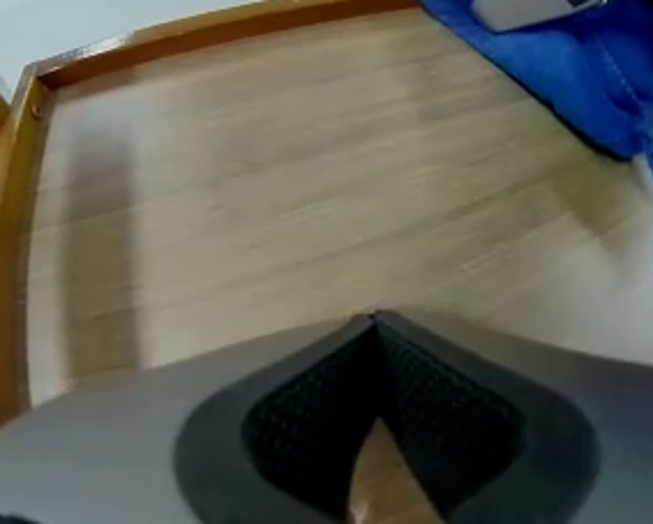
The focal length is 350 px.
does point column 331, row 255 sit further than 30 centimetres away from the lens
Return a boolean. False
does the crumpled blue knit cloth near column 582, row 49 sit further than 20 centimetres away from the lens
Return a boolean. False
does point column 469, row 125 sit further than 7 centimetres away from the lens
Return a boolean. True
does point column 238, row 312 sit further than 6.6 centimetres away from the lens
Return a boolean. True
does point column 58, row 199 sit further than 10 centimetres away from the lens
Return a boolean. True
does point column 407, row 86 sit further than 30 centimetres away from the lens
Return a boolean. False
